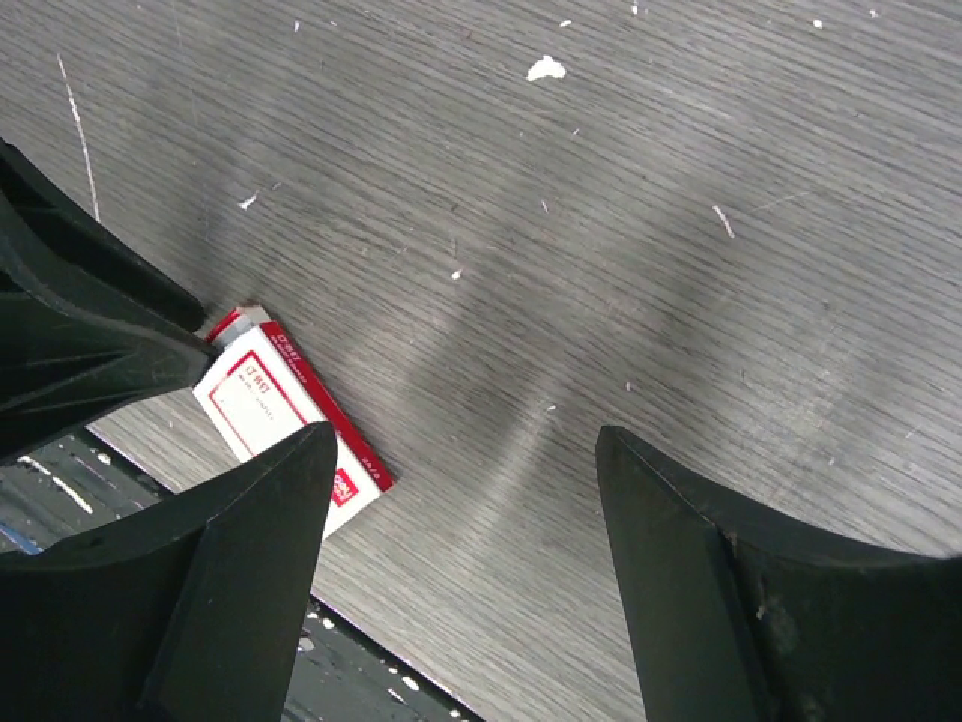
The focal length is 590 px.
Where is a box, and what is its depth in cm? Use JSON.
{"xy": [259, 391], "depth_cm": 19.3}
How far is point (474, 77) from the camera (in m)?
0.172
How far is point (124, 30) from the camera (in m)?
0.206
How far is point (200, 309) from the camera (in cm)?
20.8
